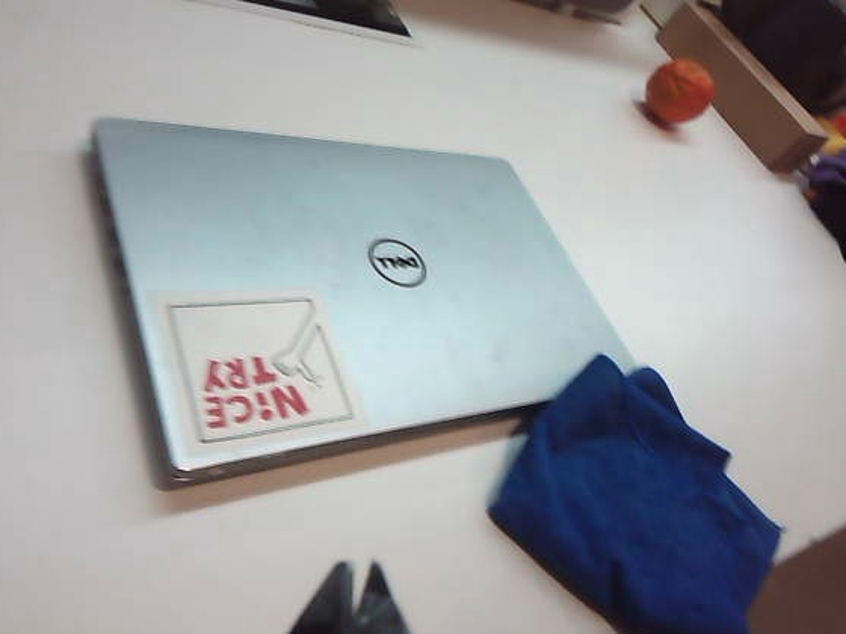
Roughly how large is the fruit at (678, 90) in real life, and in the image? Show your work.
True size ~ 7.4 cm
Endpoints: (657, 69), (700, 113)
Apparent size = sqrt((700 - 657)**2 + (113 - 69)**2) = 62 px
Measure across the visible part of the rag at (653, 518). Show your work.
True size ~ 17.0 cm
Endpoints: (537, 413), (750, 606)
Apparent size = sqrt((750 - 537)**2 + (606 - 413)**2) = 287 px
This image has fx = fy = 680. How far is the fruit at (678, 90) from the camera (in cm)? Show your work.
Distance from the camera = focal length * true size / apparent size = 680 * 7.4 / 62 = 81.2 cm
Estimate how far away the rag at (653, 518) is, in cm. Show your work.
Distance from the camera = focal length * true size / apparent size = 680 * 17.0 / 287 = 40.3 cm
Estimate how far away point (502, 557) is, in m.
0.36
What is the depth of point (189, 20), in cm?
53.8
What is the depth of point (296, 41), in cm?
59.1
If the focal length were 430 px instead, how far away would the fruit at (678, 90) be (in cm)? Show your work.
Distance from the camera = focal length * true size / apparent size = 430 * 7.4 / 62 = 51.3 cm
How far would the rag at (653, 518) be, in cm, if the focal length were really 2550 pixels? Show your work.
Distance from the camera = focal length * true size / apparent size = 2550 * 17.0 / 287 = 151.0 cm
